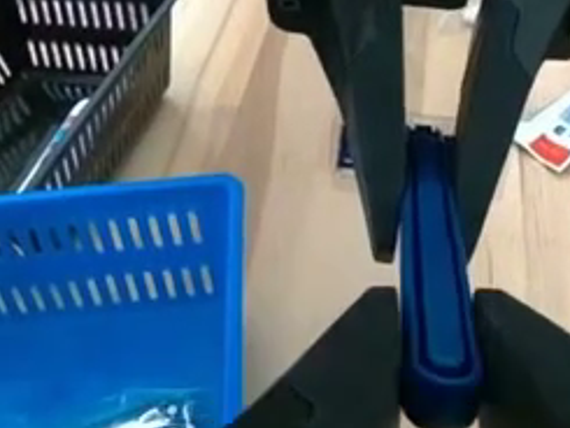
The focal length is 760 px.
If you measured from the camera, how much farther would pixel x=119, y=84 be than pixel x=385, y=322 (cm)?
24.7
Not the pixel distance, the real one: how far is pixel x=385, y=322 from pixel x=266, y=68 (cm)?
32.7
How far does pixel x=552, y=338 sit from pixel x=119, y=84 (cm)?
28.4
